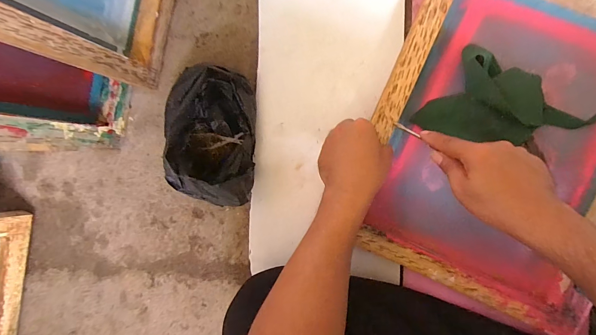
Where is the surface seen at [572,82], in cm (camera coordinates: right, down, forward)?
(39.0, -12.1, 43.2)

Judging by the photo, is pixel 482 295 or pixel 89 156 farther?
pixel 89 156

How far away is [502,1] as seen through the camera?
0.440 meters

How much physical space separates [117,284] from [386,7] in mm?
645

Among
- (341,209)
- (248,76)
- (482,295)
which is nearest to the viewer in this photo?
(341,209)

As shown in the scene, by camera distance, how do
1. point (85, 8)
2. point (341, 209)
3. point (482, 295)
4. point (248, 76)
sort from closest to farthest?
point (341, 209) < point (85, 8) < point (482, 295) < point (248, 76)

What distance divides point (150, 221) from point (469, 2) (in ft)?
2.036

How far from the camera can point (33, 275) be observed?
0.547 m

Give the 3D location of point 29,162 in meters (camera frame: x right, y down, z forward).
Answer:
(-0.480, -0.008, 0.544)

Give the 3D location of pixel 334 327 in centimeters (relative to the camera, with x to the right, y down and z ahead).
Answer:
(3.9, 16.9, 32.2)

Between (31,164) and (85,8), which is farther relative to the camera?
(31,164)

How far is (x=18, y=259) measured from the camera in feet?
1.739

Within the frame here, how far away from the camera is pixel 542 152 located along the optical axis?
435 mm

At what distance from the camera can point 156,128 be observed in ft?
1.728

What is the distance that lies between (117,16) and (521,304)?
0.700 meters

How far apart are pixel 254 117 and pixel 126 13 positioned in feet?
0.794

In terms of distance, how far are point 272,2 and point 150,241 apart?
45.1cm

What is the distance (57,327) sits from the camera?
0.550 meters

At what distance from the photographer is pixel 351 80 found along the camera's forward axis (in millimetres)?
479

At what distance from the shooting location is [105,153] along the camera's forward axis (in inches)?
20.35

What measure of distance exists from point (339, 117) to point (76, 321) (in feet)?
1.930

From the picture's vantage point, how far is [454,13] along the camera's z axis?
1.505 ft

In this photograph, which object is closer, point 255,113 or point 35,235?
point 255,113
